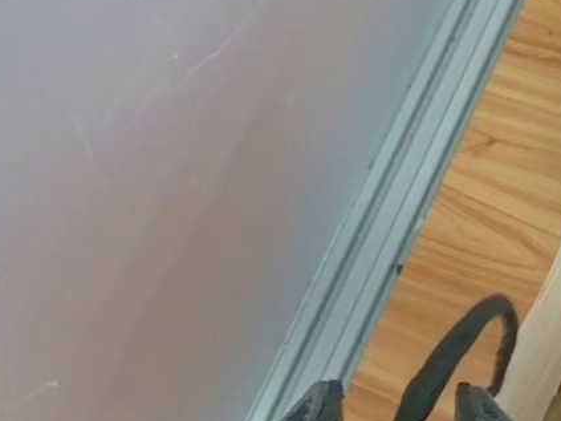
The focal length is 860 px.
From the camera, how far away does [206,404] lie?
0.469 meters

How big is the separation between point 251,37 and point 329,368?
0.207 meters

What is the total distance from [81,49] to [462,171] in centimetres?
28.6

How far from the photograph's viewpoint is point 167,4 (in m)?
0.336

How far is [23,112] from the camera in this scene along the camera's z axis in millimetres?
289

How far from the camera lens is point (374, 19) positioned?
50.8cm

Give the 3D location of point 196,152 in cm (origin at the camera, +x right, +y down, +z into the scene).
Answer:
(-3.4, -2.4, 38.4)

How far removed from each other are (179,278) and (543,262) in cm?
21.6

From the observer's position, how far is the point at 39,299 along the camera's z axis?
32.3 cm

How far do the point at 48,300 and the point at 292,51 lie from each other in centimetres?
17.7

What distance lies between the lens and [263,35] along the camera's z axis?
404 millimetres

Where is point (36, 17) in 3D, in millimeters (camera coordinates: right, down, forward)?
(-73, -58, 282)

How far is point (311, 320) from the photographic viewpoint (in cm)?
54.1

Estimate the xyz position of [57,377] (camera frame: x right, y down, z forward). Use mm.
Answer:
(-86, 66, 346)

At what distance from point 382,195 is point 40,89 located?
0.303 m

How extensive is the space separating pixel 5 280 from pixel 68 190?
0.039 metres

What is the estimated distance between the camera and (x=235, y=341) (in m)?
0.479

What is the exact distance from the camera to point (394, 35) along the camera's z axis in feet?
1.773
